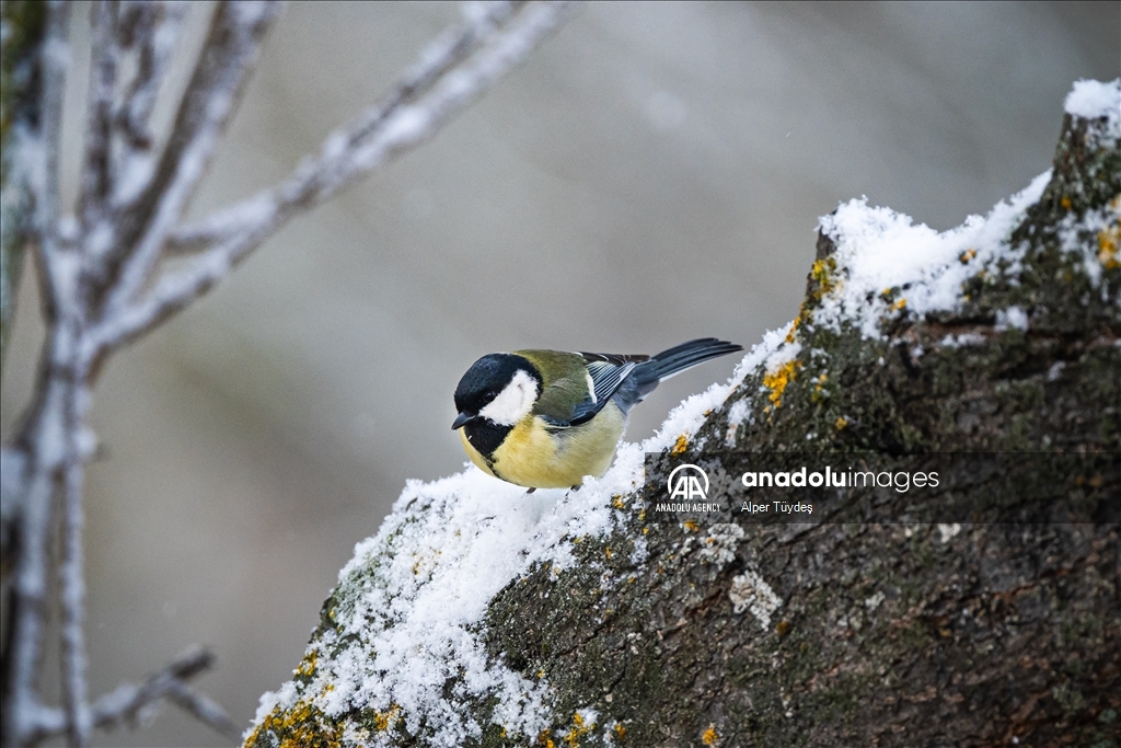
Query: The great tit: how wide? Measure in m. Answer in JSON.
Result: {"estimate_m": 0.057}
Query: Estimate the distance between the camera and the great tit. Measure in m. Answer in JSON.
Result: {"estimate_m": 0.509}
